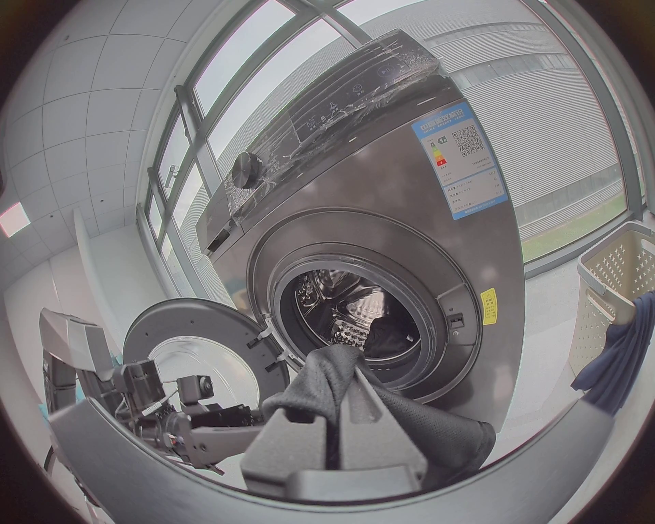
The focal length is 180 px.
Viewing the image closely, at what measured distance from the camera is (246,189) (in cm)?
25.8

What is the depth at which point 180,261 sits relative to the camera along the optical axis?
2.137 meters

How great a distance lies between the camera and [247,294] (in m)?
0.395

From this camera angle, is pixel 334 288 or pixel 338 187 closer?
pixel 338 187

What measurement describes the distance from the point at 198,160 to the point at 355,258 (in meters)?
1.799

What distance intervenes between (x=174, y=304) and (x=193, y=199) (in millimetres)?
1944

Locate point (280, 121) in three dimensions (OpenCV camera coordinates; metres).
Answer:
(-0.065, -0.195, 0.201)

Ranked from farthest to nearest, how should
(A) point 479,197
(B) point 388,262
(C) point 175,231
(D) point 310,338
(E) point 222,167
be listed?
(C) point 175,231 → (E) point 222,167 → (D) point 310,338 → (B) point 388,262 → (A) point 479,197

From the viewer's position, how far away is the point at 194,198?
5.366ft

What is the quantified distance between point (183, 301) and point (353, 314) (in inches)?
21.26

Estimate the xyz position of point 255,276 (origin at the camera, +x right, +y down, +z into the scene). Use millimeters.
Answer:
(-155, 32, 360)

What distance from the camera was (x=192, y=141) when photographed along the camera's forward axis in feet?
3.939

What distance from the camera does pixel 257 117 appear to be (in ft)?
3.325

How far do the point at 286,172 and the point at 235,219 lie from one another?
5.73 inches

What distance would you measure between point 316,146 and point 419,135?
11.7 centimetres

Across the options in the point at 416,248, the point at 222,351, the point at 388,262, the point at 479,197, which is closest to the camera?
the point at 479,197

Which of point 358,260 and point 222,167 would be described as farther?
point 222,167

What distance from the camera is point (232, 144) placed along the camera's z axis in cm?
119.3

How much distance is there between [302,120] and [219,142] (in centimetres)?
166.0

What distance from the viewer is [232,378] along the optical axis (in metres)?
0.320

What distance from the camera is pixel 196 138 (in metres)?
1.223

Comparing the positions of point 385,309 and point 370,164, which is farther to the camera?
point 385,309

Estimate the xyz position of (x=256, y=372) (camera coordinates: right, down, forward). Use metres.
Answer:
(-0.173, 0.265, 0.364)
